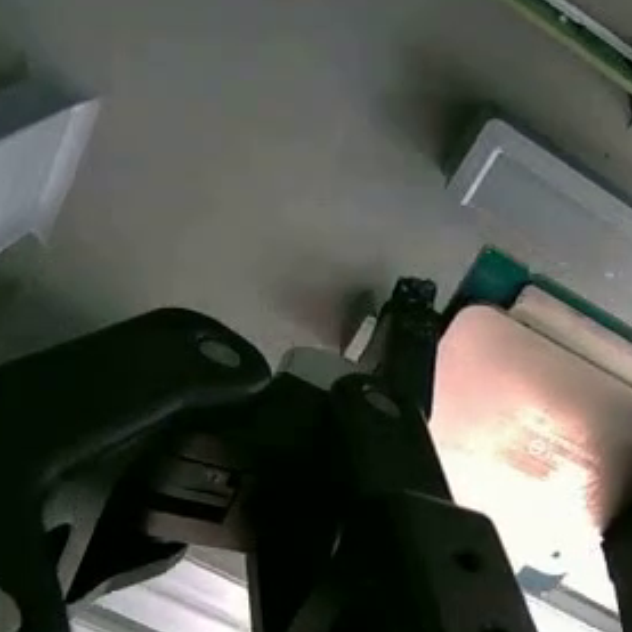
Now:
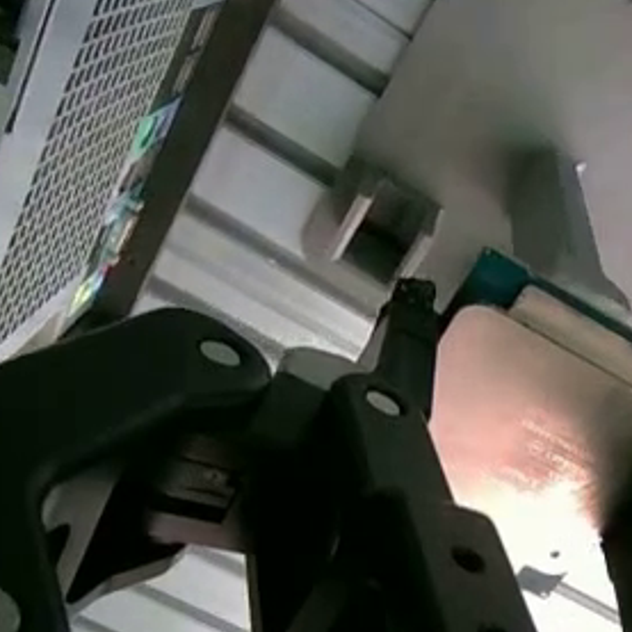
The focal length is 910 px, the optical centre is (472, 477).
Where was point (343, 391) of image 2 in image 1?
on the gripper
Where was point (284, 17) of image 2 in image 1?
out of view
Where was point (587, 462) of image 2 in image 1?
moved
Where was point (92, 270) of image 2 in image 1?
out of view
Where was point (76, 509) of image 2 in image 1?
on the gripper
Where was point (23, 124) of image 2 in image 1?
out of view
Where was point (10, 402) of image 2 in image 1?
on the gripper
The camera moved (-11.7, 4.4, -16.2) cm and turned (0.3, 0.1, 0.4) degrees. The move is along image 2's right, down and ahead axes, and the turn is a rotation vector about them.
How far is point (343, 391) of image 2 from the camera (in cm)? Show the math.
Same point in image 1: it moves with the camera, so can't triangulate
Depth ≈ 10.7 cm
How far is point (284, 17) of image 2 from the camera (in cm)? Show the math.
Same point in image 1: out of view, so can't triangulate
Depth ≈ 32.6 cm
